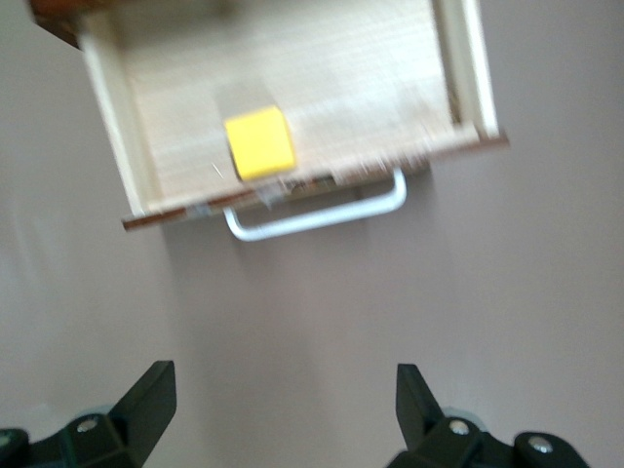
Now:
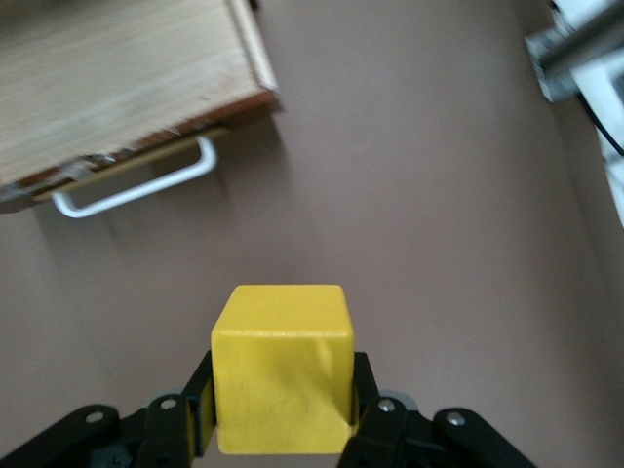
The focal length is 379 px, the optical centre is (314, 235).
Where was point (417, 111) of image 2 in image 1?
[579, 150]
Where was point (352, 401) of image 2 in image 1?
on the gripper
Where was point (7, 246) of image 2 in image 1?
[125, 239]
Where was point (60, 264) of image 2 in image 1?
[178, 265]
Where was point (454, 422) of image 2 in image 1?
on the gripper
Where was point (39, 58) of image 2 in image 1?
[222, 58]
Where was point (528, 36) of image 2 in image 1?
out of view
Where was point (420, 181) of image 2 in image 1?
[570, 224]
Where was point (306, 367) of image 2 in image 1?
out of view
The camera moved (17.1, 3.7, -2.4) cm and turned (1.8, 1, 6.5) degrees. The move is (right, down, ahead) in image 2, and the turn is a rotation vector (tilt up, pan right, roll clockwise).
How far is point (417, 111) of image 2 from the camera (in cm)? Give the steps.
In image 1: (579, 150)
Lens distortion: small
Without the rotation = (579, 150) rotated by (-1.8, -1, -6.5) degrees = (557, 135)
Disparity in x = 557 − 417 = 140 px
Pixels from centre = 557 − 314 = 243 px
Depth = (focal length × move right − pixels from centre × move ahead) ÷ disparity = (379 × 17.1 − 243 × (-2.4)) ÷ 140 = (6480.9 − (-583.2)) ÷ 140 = 7064.1 ÷ 140 = 50.5 cm
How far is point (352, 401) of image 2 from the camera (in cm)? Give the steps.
In image 1: it moves with the camera, so can't triangulate
Estimated depth ≈ 13.6 cm
